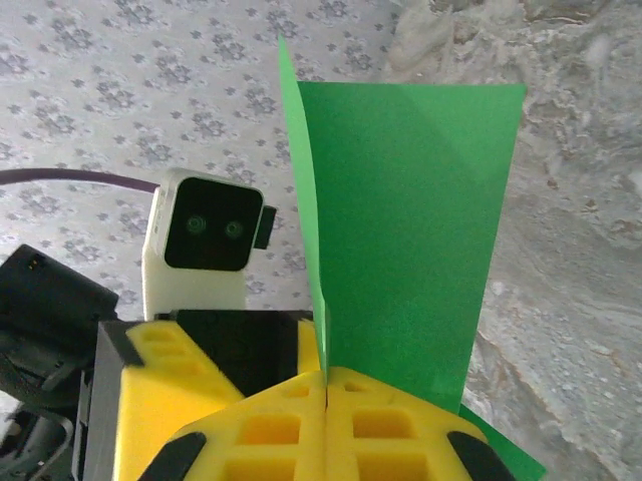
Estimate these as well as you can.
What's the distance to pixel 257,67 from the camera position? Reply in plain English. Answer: Somewhere near 57.8 centimeters.
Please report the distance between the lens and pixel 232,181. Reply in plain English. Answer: 17.9 centimeters or so.
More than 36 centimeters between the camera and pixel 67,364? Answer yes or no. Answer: no
